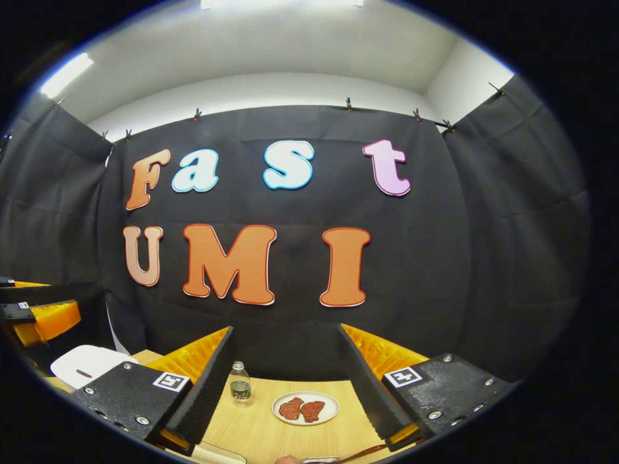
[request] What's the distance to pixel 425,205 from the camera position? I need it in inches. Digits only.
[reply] 28.9
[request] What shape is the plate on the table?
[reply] Oval
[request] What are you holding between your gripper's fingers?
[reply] Nothing
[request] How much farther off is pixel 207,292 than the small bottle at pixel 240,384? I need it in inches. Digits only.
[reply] 10.6
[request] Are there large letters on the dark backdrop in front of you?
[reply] Yes, there are
